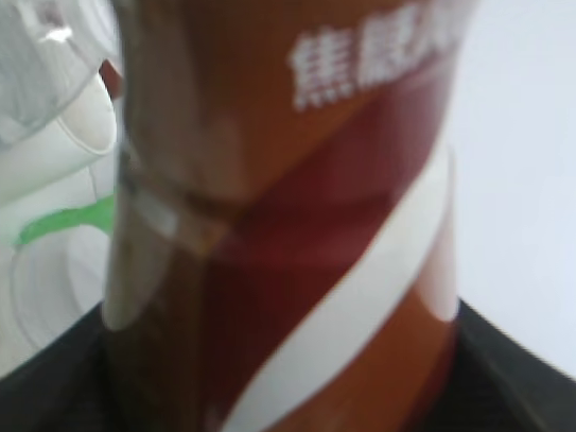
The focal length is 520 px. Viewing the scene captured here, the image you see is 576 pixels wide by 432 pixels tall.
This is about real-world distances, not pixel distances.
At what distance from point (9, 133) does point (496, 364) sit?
0.195 meters

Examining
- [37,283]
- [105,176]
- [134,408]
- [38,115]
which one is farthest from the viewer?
[105,176]

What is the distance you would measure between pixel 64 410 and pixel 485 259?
479 millimetres

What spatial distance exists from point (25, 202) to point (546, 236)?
440 millimetres

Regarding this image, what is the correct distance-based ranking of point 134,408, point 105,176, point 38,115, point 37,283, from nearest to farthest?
point 134,408
point 37,283
point 38,115
point 105,176

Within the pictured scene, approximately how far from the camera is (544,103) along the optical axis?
0.478 meters

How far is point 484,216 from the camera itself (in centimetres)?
49.7

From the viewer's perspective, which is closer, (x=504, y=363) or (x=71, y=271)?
(x=504, y=363)

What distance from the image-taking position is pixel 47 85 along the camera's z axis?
0.670 feet

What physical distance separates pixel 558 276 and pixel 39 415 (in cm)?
51.0

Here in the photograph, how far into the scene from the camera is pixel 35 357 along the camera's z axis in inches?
3.38

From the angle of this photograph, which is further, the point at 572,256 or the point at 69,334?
the point at 572,256

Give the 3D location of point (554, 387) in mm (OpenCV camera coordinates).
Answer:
(38, 25, 76)

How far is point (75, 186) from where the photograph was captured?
1.417 feet

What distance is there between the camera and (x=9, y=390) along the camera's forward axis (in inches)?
2.99

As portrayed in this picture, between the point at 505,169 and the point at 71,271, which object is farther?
the point at 505,169

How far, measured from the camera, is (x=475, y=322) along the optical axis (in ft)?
0.313

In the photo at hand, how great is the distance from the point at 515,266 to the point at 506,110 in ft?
0.481

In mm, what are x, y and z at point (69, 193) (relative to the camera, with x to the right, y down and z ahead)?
(-175, -18, 418)

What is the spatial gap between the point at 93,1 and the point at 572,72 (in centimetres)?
43.4

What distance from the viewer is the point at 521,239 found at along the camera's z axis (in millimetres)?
493

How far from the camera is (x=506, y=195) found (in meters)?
0.492

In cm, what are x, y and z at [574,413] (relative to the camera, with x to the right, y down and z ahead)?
(3.7, 2.6, 6.9)
